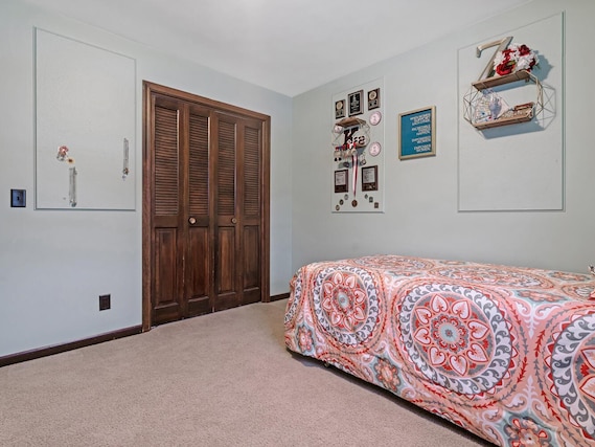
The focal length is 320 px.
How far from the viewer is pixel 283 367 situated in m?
2.10

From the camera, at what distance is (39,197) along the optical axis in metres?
2.33

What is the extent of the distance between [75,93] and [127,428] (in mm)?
2304

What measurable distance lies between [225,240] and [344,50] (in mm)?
2148

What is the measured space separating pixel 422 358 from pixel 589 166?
5.18 ft

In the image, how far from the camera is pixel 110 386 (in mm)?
1901

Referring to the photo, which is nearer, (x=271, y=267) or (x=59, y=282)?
(x=59, y=282)

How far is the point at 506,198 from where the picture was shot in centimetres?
223

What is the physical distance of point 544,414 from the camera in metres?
1.17

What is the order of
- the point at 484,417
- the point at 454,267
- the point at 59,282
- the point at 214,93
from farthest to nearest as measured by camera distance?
the point at 214,93 → the point at 59,282 → the point at 454,267 → the point at 484,417

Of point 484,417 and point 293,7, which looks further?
point 293,7

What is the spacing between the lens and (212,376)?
78.9 inches

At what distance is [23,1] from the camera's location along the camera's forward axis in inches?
88.5

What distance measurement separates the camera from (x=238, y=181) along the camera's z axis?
3.50 meters

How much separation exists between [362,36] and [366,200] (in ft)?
4.61

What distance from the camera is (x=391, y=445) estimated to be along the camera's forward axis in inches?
54.0

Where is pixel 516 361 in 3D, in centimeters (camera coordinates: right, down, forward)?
(86, 55, 124)

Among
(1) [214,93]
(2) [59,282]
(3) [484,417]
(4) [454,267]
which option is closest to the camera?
(3) [484,417]

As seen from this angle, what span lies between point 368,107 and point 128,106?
2130 millimetres

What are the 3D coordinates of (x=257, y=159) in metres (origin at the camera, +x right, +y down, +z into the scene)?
(-0.44, -0.72, 3.68)

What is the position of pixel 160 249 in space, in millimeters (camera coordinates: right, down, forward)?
(-1235, 237, 2980)

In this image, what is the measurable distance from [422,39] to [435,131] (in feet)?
2.53
